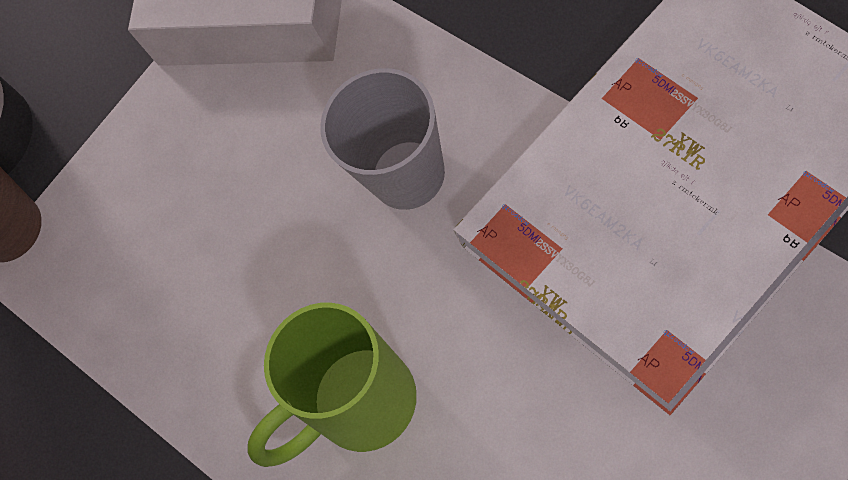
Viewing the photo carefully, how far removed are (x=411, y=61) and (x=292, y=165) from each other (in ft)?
0.36

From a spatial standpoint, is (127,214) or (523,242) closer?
(523,242)

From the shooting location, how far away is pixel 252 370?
0.77 metres

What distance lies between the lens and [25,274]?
2.741ft

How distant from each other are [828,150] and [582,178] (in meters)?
0.14

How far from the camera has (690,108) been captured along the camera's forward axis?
73.5 centimetres

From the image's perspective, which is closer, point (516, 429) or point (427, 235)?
point (516, 429)

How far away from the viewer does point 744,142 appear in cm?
72.0

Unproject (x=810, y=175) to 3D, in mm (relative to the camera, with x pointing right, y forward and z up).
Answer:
(227, 703, 38)

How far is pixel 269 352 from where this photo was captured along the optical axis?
672mm

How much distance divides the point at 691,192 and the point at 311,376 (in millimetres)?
256

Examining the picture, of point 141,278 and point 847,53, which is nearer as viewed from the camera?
point 847,53

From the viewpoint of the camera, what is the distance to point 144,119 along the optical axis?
0.86 m

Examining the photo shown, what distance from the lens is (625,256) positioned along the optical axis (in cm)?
71.1

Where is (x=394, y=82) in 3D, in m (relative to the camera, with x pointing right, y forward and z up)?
(-0.018, 0.742, 0.097)

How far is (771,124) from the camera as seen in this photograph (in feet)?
2.36

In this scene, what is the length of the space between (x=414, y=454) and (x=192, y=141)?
27.9 centimetres

